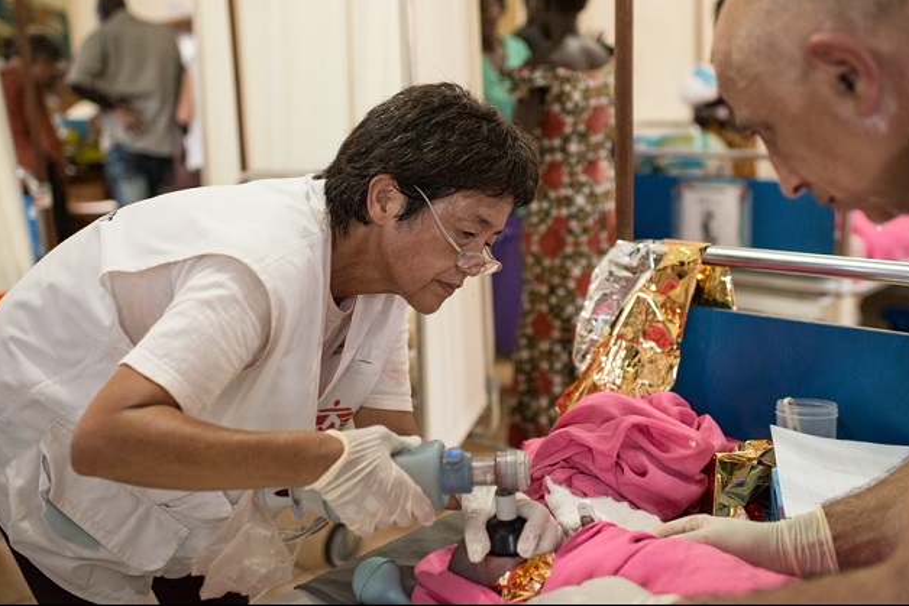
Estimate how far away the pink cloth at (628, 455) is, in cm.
146.2
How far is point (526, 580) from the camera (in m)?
1.17
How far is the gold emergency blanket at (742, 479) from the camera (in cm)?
142.3
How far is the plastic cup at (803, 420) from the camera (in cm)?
160.7
